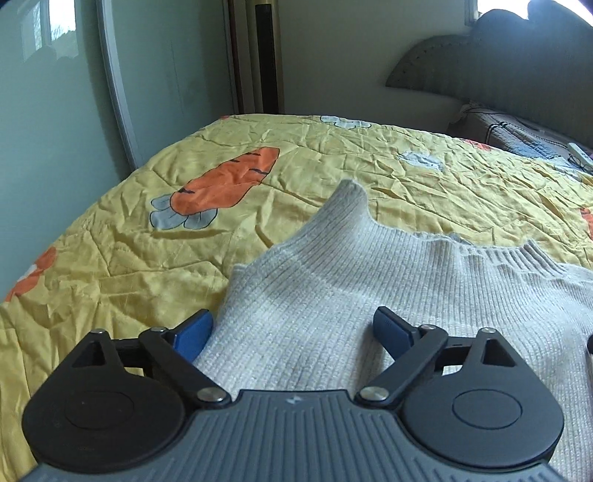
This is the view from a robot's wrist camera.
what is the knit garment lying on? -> it's lying on the yellow quilt.
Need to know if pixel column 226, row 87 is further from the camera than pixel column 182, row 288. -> Yes.
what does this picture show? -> a gripper with two black fingers with blue tips is in front of a whitish ribbed knit garment lying on a bed with a yellow quilt.
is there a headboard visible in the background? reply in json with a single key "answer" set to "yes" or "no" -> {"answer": "yes"}
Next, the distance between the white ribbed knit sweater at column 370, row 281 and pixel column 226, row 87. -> About 1.282 meters.
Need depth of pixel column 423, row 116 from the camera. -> About 1.095 meters.
